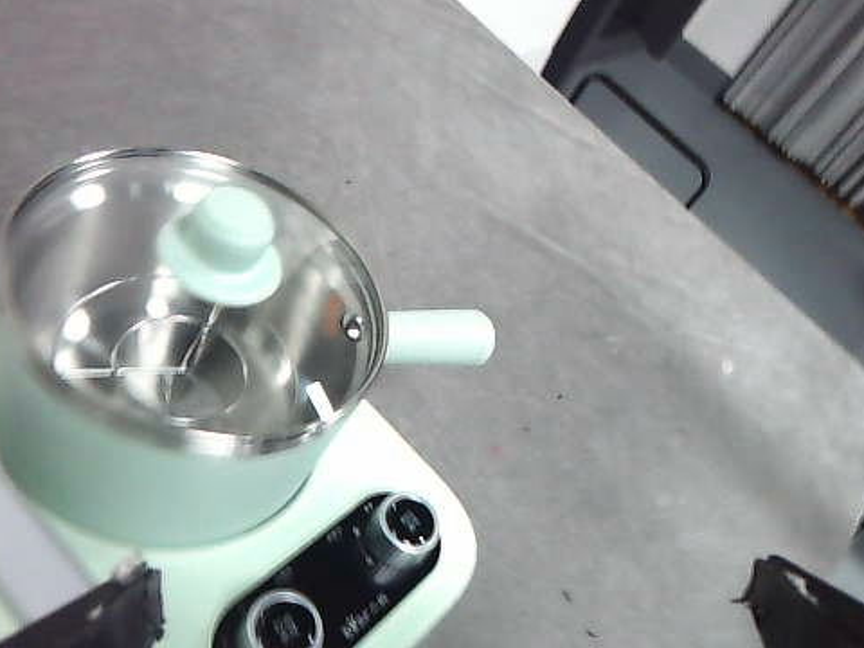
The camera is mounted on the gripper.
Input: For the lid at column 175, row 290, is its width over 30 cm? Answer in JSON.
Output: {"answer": false}
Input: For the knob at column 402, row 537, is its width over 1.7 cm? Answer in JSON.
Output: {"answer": true}
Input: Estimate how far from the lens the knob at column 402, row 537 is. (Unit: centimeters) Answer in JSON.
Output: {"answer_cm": 40.5}
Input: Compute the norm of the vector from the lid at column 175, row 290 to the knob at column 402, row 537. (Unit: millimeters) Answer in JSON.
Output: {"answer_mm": 162}
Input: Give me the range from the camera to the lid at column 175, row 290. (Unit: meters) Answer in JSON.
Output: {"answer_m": 0.327}
